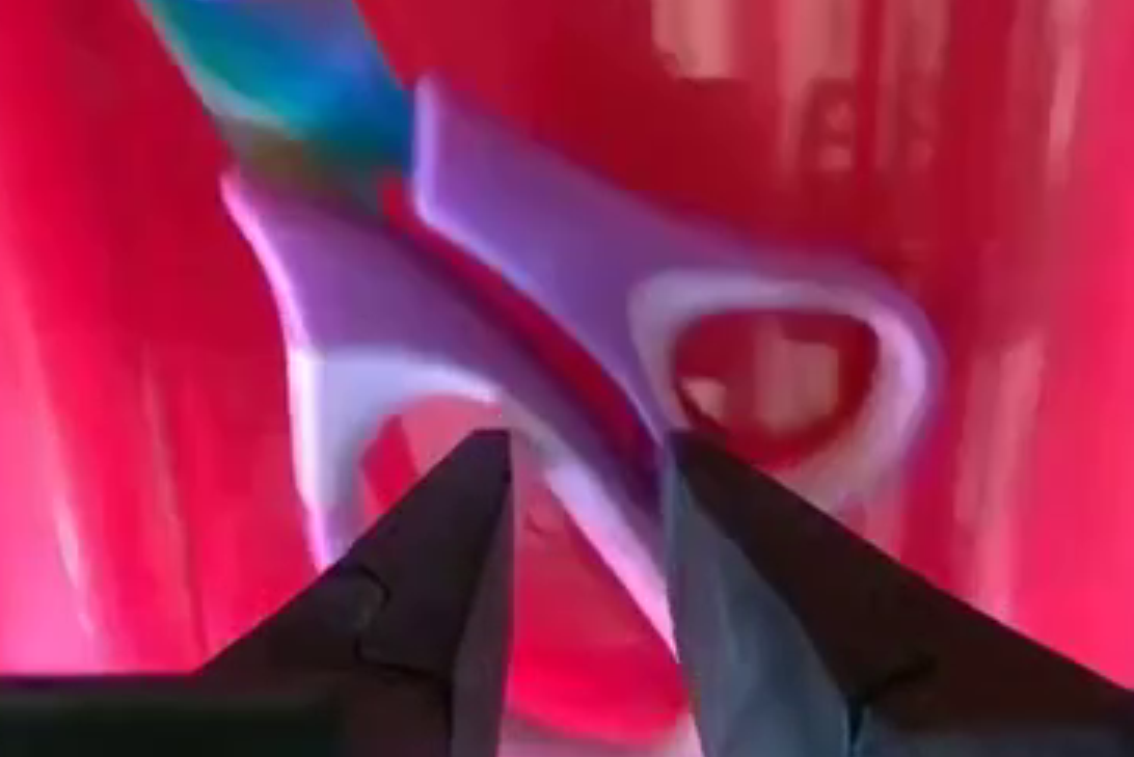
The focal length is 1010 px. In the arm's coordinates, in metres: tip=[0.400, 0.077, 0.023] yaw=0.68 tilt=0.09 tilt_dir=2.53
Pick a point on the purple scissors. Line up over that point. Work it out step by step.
Purple scissors: pixel (577, 415)
Going straight down, the gripper lands at: (597, 455)
Offset right in the image ~ -0.002 m
Offset up in the image ~ 0.003 m
Image right, in the arm's axes = (cos(yaw), sin(yaw)) = (cos(0.68), sin(0.68)) = (0.778, 0.629)
Image up, in the arm's axes = (-sin(yaw), cos(yaw)) = (-0.629, 0.778)
Move = offset right * image right + offset up * image up = -0.002 * (0.778, 0.629) + 0.003 * (-0.629, 0.778) = (-0.003, 0.001) m
Goal = tip + move = (0.400, 0.077) + (-0.003, 0.001) = (0.397, 0.078) m
Length of the move = sqrt((-0.003)**2 + 0.001**2) = 0.003 m
Lined up before the move (within 0.02 m)? 0.003 < 0.02, so yes
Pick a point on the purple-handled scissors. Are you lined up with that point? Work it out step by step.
Purple-handled scissors: pixel (422, 172)
Going straight down, the gripper lands at: (597, 455)
Offset right in the image ~ -0.020 m
Offset up in the image ~ 0.033 m
Image right, in the arm's axes = (cos(yaw), sin(yaw)) = (cos(0.68), sin(0.68)) = (0.778, 0.629)
Image up, in the arm's axes = (-sin(yaw), cos(yaw)) = (-0.629, 0.778)
Move = offset right * image right + offset up * image up = -0.020 * (0.778, 0.629) + 0.033 * (-0.629, 0.778) = (-0.036, 0.013) m
Goal = tip + move = (0.400, 0.077) + (-0.036, 0.013) = (0.364, 0.090) m
Length of the move = sqrt((-0.036)**2 + 0.013**2) = 0.038 m
Lined up (within 0.02 m)? 0.038 >= 0.02, so no
